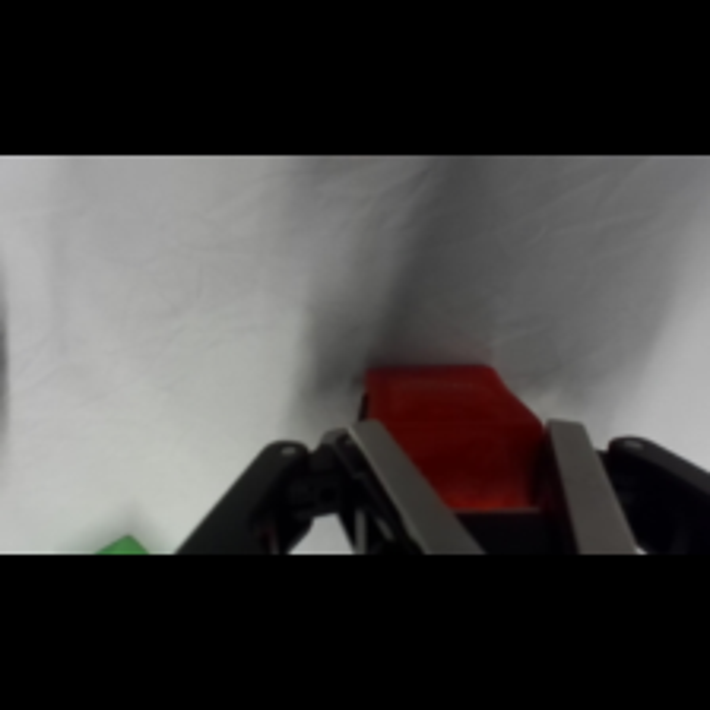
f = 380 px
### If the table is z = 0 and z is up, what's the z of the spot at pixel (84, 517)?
0.0 centimetres.

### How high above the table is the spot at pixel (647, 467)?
6.4 centimetres.

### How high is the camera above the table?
15.3 centimetres.

